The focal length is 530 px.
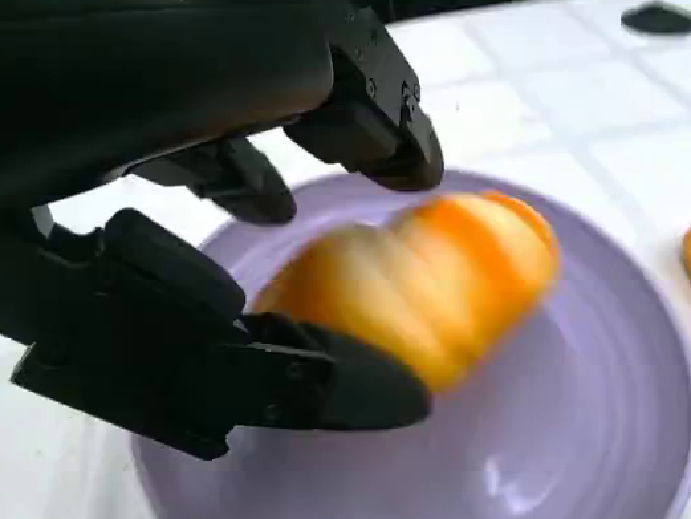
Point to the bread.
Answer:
(421, 284)

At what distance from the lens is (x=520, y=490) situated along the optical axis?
172 millimetres

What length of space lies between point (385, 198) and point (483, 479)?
13.7 centimetres

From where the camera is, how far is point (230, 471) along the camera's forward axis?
18.3 centimetres

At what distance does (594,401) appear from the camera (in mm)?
188

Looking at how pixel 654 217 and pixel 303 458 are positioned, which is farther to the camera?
pixel 654 217

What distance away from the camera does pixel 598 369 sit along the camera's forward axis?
0.195 meters

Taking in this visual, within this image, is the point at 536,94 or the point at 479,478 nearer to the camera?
the point at 479,478

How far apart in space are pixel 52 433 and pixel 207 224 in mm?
126

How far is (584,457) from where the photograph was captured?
0.575ft

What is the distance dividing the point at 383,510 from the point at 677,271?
169 mm

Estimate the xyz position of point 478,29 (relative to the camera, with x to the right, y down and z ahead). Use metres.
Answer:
(0.111, -0.194, 0.431)

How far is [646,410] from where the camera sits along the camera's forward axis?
176 millimetres

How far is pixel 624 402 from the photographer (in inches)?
7.19

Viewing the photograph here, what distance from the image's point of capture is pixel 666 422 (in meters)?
0.168

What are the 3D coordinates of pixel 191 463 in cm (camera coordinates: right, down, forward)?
(-5.3, 7.0, 18.1)

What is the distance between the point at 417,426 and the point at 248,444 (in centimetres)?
6.1

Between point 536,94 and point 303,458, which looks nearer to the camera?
point 303,458

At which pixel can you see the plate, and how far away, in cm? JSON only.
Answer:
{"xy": [572, 449], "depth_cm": 17.8}
